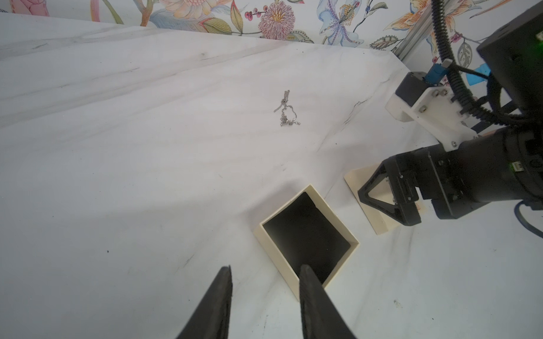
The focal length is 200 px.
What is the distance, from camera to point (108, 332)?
0.524 ft

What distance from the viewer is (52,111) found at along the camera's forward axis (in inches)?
9.47

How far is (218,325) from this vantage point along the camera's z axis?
7.1 centimetres

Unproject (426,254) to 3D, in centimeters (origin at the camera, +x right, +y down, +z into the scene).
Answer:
(21.3, 10.8, 28.1)

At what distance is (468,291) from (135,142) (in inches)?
18.38

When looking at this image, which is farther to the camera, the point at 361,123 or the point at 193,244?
the point at 361,123

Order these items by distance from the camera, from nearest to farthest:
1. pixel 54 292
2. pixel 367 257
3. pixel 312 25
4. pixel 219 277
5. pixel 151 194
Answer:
pixel 219 277 < pixel 54 292 < pixel 151 194 < pixel 367 257 < pixel 312 25

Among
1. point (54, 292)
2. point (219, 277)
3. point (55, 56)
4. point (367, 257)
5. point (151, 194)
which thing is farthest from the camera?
point (55, 56)

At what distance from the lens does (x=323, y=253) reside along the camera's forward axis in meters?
0.215

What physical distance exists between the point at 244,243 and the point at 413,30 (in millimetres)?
776

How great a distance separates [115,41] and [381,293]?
0.532 metres

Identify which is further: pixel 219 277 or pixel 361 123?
pixel 361 123

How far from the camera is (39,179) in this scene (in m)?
0.200

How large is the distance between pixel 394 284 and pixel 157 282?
263mm

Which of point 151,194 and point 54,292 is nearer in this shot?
point 54,292

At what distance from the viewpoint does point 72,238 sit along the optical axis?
18.3 cm

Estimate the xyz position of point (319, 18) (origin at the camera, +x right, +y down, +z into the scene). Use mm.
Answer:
(121, -358, 498)

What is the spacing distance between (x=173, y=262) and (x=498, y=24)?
0.808 metres

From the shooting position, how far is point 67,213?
0.192 meters

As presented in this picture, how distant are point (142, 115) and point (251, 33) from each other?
1.092 feet

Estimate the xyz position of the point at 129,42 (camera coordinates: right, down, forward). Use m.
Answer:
(-0.252, -0.211, 0.341)

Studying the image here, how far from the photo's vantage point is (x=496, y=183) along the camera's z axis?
0.162m

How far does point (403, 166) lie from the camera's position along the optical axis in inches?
7.90
